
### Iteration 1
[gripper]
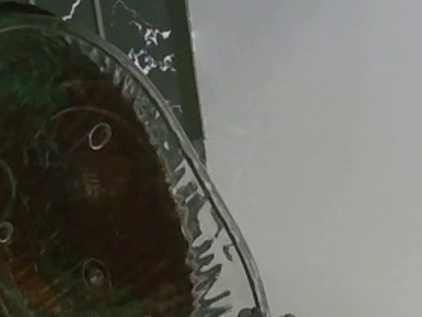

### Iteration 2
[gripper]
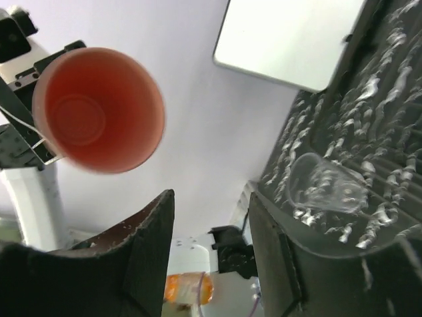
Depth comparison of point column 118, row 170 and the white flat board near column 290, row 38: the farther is the white flat board near column 290, row 38.
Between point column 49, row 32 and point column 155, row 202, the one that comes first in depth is point column 155, row 202.
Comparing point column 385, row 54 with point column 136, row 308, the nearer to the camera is point column 136, row 308.
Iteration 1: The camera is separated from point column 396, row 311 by fifty-four centimetres.
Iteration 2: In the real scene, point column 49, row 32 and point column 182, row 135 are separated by thirty-nine centimetres, point to point.
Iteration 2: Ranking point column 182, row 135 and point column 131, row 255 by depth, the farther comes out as point column 182, row 135.
